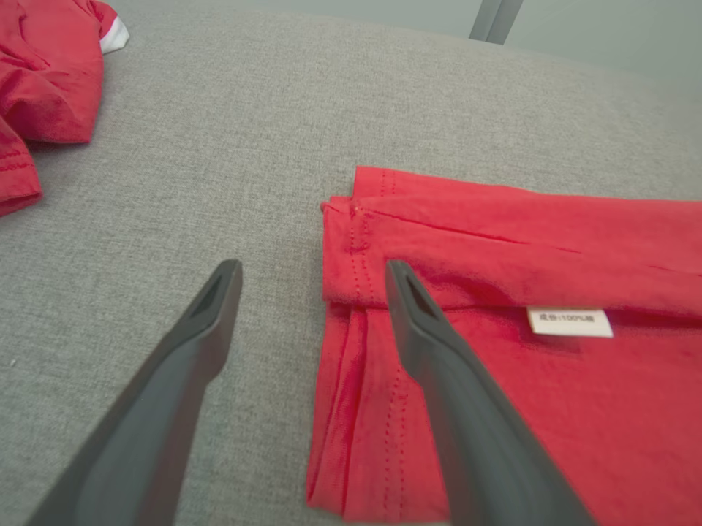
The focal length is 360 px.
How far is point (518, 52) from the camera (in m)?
0.334
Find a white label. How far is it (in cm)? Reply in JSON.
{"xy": [569, 321], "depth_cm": 12.4}
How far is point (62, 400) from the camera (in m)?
0.119
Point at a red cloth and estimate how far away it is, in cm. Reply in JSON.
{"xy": [565, 248], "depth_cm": 13.4}
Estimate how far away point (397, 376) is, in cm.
11.7
